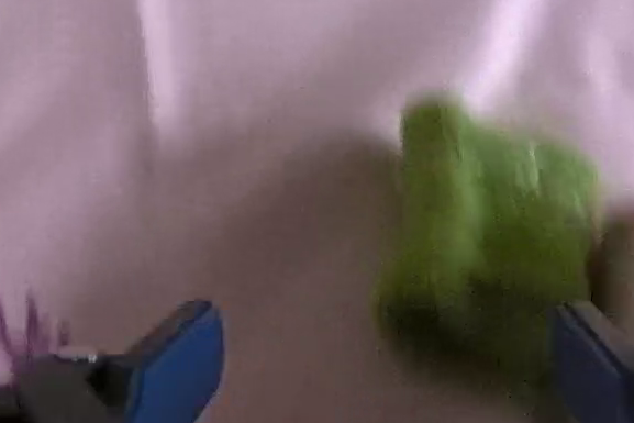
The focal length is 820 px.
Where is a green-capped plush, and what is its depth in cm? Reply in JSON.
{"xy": [495, 208], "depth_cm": 20.4}
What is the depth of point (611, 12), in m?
0.316
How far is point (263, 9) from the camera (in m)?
0.255
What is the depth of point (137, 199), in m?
0.205
